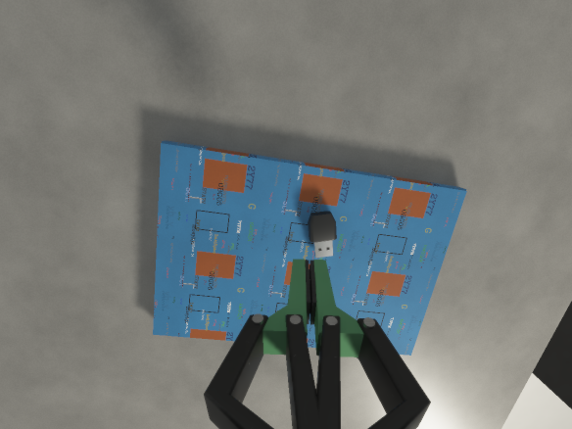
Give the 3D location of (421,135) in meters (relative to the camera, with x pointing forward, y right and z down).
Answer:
(0.200, 0.089, -0.051)

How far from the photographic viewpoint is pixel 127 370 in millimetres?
235

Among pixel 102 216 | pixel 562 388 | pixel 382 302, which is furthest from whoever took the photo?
pixel 562 388

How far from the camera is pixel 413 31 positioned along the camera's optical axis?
0.183 m

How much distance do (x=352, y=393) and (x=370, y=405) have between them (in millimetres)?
24

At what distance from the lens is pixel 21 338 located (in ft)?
0.723

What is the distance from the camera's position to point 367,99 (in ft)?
0.629

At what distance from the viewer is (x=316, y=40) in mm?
180

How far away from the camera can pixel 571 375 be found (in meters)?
0.482

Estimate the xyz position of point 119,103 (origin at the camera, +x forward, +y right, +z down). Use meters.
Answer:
(0.182, -0.097, -0.065)

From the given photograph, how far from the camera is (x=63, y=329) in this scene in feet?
0.724

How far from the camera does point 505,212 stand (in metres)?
0.221

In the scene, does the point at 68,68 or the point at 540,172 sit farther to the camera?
the point at 540,172

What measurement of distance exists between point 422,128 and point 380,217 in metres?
0.063

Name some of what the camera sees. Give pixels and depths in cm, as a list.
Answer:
- book [262,225]: 19.9 cm
- USB stick [322,232]: 19.4 cm

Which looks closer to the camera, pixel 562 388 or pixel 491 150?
pixel 491 150

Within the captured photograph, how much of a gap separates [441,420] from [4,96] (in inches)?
16.05

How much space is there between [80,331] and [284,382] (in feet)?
0.523
